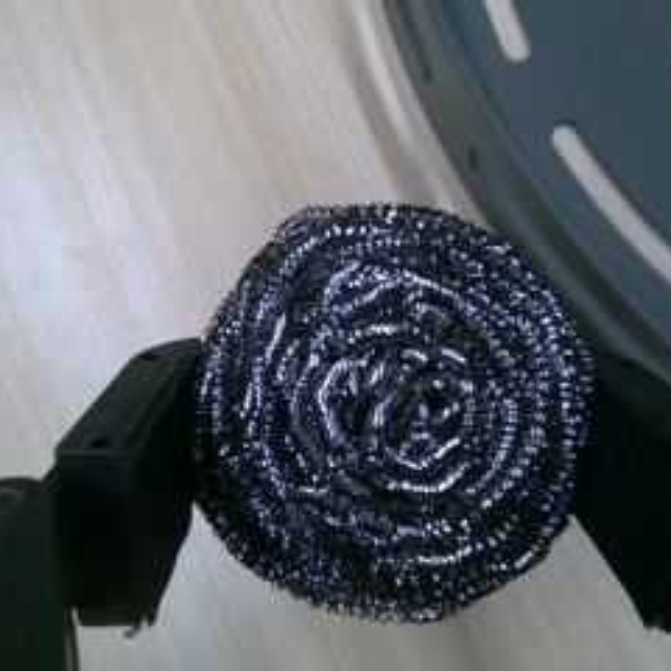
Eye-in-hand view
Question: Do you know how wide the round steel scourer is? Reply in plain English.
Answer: 52 mm or so.

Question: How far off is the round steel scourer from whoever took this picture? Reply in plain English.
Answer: The round steel scourer sits about 79 mm away.

